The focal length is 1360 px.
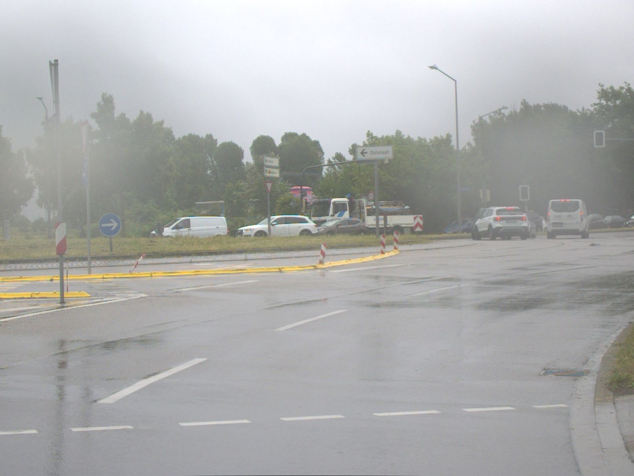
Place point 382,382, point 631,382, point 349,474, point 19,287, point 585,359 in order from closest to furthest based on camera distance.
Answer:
1. point 349,474
2. point 631,382
3. point 585,359
4. point 19,287
5. point 382,382

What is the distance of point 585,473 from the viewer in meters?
8.04

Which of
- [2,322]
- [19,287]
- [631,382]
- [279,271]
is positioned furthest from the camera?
[279,271]

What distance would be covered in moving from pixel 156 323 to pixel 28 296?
18.0 feet

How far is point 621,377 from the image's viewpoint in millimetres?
11470

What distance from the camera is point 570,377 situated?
40.9ft

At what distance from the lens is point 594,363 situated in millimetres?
13198

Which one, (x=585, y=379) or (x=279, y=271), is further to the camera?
(x=279, y=271)

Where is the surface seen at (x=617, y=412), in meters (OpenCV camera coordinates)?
(2.28, 1.31, 10.33)

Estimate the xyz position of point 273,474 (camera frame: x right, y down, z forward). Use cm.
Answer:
(-25, 135, 780)

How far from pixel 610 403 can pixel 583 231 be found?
60.4 metres

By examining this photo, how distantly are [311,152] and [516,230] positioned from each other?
65.2 ft

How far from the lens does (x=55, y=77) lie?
20827mm

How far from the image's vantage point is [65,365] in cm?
2081

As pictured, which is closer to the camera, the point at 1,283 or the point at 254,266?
the point at 1,283

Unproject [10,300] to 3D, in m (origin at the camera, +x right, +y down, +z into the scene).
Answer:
(-4.83, 0.98, 21.30)

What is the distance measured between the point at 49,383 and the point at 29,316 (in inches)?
105

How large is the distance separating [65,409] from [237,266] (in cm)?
1071

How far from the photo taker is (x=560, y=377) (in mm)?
12436

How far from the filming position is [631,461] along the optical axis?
27.3 ft

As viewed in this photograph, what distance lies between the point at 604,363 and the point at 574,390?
193 centimetres

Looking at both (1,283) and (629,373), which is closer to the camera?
(629,373)

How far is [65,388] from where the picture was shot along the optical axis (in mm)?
20825
